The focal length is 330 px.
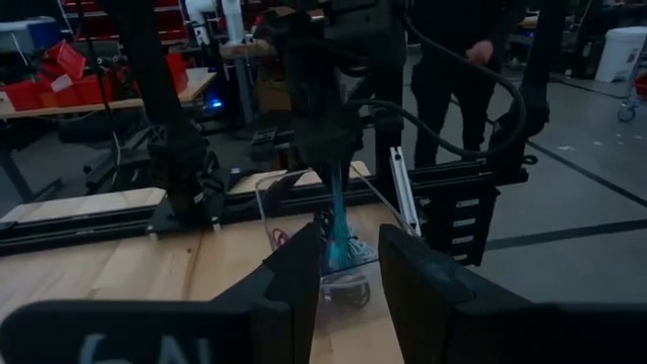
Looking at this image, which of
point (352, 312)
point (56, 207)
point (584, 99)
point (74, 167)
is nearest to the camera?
point (352, 312)

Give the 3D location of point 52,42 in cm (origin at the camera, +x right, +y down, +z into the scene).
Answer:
(-296.6, -154.2, 350.6)

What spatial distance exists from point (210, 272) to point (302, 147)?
10.58 inches

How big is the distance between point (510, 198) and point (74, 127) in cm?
313.0

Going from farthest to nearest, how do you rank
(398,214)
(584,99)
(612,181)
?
(584,99)
(612,181)
(398,214)

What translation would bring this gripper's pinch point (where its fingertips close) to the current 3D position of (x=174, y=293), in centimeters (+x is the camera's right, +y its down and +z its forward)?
(-22.0, 13.1, 34.0)

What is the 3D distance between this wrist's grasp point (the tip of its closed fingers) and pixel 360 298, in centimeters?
33.7

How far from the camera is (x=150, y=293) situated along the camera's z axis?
1.485ft

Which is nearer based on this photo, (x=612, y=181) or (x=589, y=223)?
(x=589, y=223)

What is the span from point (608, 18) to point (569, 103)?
1.639 m

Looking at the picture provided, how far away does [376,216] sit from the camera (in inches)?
22.79

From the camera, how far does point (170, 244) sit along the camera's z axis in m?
0.547

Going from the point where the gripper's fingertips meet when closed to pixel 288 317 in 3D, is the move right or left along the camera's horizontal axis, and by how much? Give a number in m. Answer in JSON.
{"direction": "left", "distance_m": 0.016}

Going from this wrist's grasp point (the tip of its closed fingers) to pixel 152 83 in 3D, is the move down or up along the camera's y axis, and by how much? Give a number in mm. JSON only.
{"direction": "up", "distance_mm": 164}

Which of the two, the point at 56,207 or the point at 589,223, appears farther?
the point at 589,223

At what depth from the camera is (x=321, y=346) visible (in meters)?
0.365

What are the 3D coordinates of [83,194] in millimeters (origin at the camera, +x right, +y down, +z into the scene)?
(-1897, 72, 2533)

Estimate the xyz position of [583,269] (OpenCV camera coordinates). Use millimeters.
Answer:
(1257, 410, 1578)

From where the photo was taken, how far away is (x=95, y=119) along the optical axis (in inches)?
92.33

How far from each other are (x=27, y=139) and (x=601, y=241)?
196.77 inches

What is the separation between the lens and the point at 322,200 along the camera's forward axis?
0.609m

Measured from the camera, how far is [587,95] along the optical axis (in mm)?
4142

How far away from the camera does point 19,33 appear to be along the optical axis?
334.4 cm

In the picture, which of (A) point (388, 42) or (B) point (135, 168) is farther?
(B) point (135, 168)

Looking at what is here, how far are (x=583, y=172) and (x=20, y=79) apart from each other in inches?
149.72

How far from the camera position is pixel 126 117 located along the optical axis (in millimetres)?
2318

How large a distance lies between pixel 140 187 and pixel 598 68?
18.896ft
